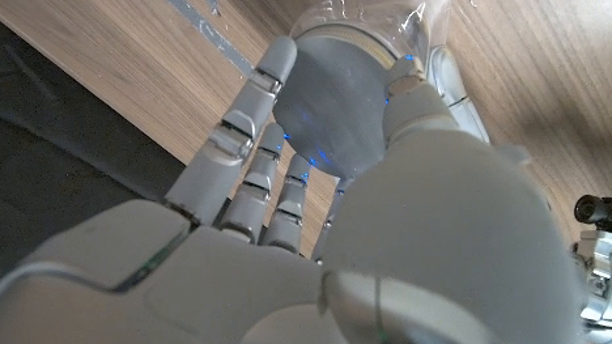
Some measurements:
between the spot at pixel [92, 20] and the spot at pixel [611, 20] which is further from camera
the spot at pixel [92, 20]
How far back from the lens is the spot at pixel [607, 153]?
about 0.286 meters
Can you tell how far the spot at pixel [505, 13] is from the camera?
about 0.222 meters
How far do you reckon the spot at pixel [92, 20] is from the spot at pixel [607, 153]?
about 0.515 meters
